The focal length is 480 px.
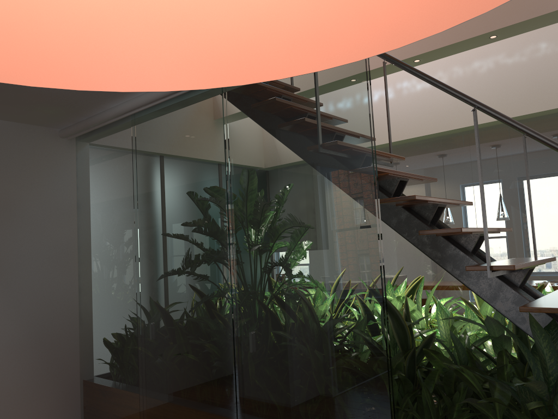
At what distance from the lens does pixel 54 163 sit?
377 centimetres

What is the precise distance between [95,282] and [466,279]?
104 inches

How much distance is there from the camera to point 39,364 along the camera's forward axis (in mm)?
3536

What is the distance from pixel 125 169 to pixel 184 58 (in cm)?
332

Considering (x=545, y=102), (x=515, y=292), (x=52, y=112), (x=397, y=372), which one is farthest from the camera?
(x=545, y=102)

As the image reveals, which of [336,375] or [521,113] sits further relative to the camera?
[521,113]

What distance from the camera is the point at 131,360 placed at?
330 centimetres

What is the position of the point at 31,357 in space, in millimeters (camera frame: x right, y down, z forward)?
(-1793, 1071, 3498)

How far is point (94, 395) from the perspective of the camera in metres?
3.60

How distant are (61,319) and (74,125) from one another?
148 cm

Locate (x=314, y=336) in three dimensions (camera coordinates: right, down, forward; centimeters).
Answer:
(17, 60, 227)

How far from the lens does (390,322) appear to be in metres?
2.53

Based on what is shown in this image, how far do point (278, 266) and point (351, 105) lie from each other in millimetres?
858

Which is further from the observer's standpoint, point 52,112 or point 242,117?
point 52,112

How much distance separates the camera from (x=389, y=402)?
2.01 metres

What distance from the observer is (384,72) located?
10.5 ft

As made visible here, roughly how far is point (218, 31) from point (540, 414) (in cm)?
204

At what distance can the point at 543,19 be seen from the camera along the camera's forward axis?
10.4ft

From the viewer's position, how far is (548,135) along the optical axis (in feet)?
12.7

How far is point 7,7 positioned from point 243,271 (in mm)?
2381

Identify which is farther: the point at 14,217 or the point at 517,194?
the point at 517,194

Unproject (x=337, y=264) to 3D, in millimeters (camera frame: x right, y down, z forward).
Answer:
(264, 252, 2199)

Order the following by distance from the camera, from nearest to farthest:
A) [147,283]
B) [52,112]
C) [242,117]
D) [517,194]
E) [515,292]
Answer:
[515,292] → [242,117] → [147,283] → [52,112] → [517,194]
